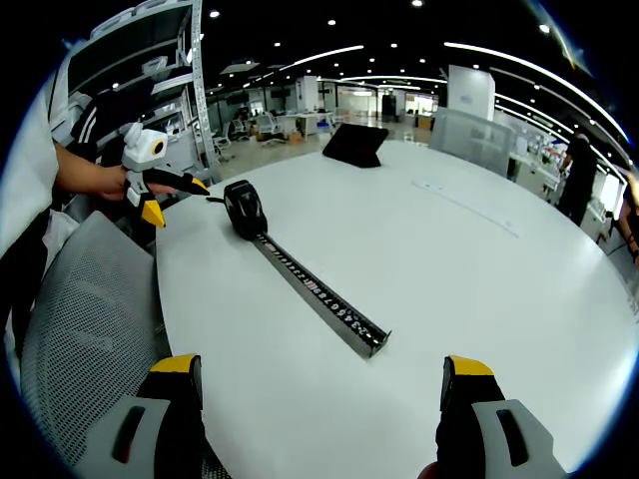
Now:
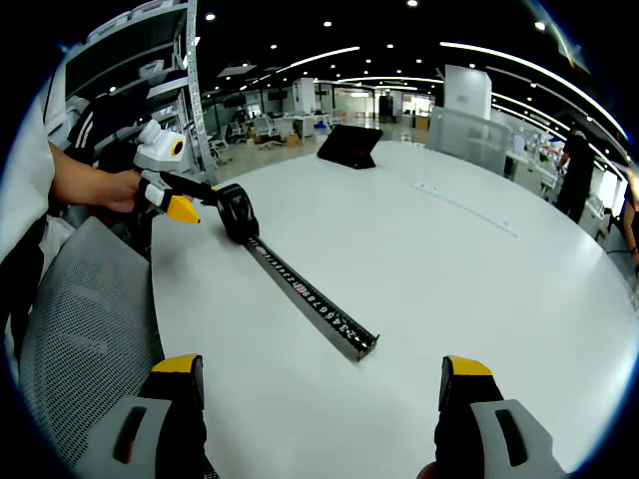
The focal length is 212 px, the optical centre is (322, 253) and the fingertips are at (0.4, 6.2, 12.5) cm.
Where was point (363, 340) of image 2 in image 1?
[374, 336]
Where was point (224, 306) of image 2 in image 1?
[233, 302]
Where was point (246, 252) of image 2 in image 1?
[254, 249]
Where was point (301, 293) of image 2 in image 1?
[312, 290]
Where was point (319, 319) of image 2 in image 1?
[331, 316]
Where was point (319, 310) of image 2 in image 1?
[330, 307]
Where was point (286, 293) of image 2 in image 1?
[296, 290]
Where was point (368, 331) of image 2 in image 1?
[380, 328]
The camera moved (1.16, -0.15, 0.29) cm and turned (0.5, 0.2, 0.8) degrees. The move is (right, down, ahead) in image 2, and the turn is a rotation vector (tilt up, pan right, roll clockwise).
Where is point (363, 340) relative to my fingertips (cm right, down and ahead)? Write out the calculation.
Match in image 1: (374, 336)
Lens distortion: too large to triangulate
Estimated depth ≈ 17.6 cm
Right of the camera ≈ 3.6 cm
Down from the camera ≈ 7.7 cm
From the fingertips = (right, down, depth) - fingertips = (3.6, 7.7, 17.6) - (0.4, 6.2, 12.5) = (3.2, 1.5, 5.1) cm
Would the fingertips close on that exact spot? no
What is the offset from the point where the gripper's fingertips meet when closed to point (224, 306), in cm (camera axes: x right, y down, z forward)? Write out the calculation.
Match in image 1: (233, 302)
Lens distortion: small
Without the rotation = (233, 302) rotated by (-0.5, -0.2, -0.8) degrees = (233, 305)
Parallax in x = 233 - 224 = 9 px, too small to triangulate
Estimated depth ≈ 22.6 cm
Right of the camera ≈ -11.7 cm
Down from the camera ≈ 6.3 cm
From the fingertips = (right, down, depth) - fingertips = (-11.7, 6.3, 22.6) - (0.4, 6.2, 12.5) = (-12.1, 0.1, 10.1) cm
Would the fingertips close on that exact spot? no
